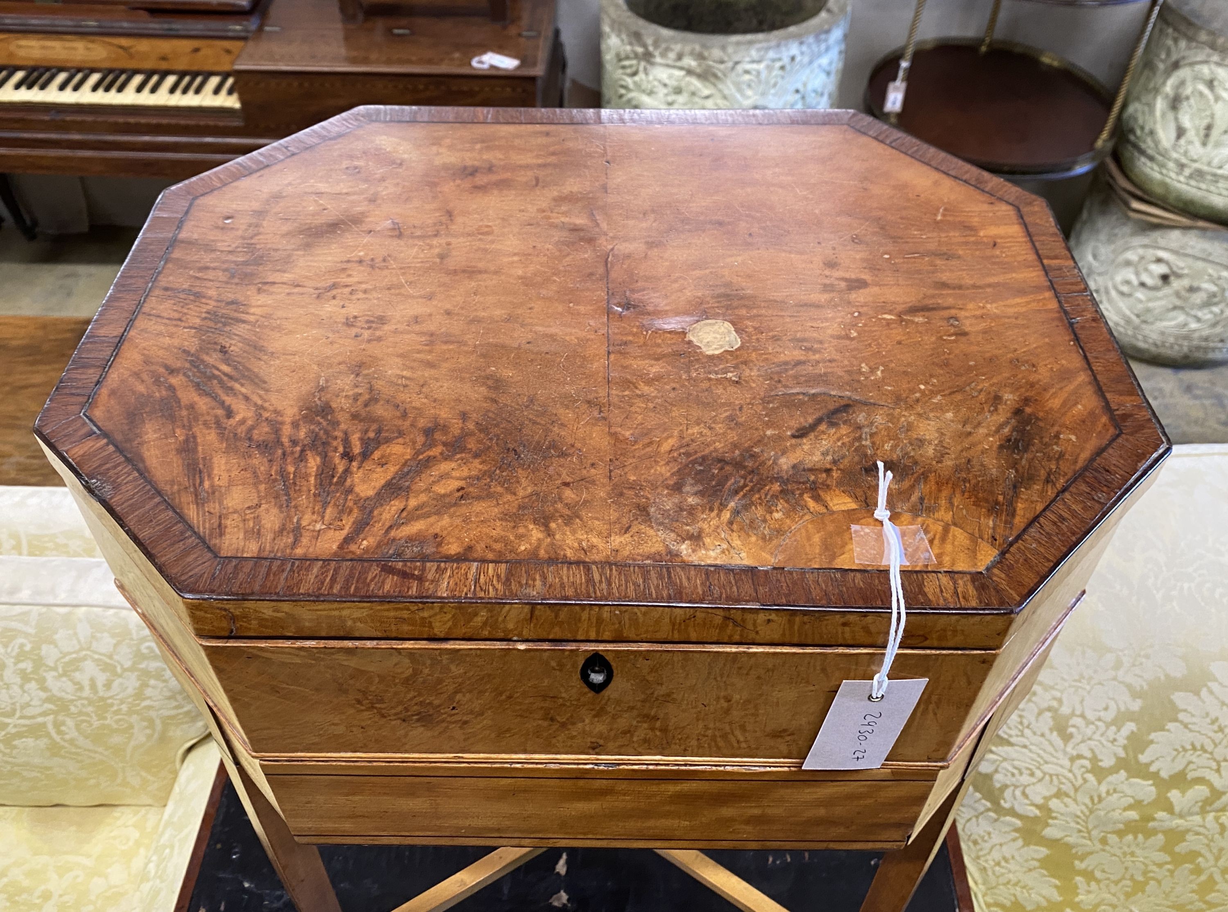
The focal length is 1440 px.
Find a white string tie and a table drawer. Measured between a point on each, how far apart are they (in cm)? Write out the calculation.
White string tie: at (894, 581), depth ≈ 56.0 cm
Table drawer: at (559, 696), depth ≈ 60.2 cm
Gap across the image ≈ 14.2 cm
Depth gap = 60.2 - 56.0 = 4.2 cm
Distance = √(gap across the image² + depth gap²) = √(14.2² + 4.2²) = 14.8 cm
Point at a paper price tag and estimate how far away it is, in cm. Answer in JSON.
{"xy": [863, 725], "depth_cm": 60.4}
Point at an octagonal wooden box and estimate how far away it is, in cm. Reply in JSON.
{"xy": [596, 469], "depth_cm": 60.8}
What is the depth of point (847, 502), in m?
0.601
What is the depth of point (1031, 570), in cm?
57.6
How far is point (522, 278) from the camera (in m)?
0.701
